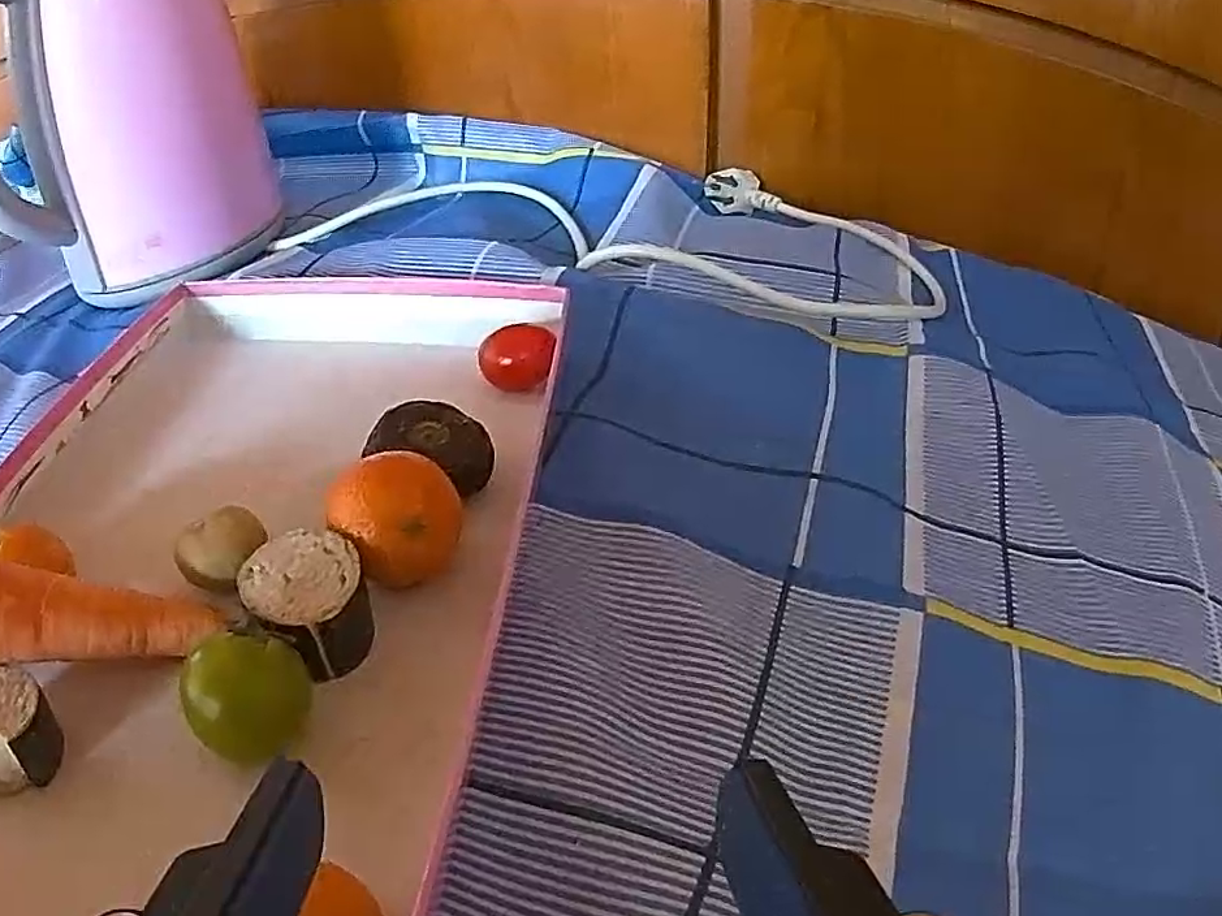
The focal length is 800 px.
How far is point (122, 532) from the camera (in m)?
0.256
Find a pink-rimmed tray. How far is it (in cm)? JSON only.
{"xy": [242, 393], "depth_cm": 31.5}
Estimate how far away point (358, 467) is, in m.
0.224
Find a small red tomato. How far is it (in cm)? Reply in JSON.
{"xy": [517, 357], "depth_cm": 29.6}
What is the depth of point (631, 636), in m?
0.224
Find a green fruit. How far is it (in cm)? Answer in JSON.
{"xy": [242, 686], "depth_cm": 18.0}
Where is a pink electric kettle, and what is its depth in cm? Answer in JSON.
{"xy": [133, 104], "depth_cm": 33.3}
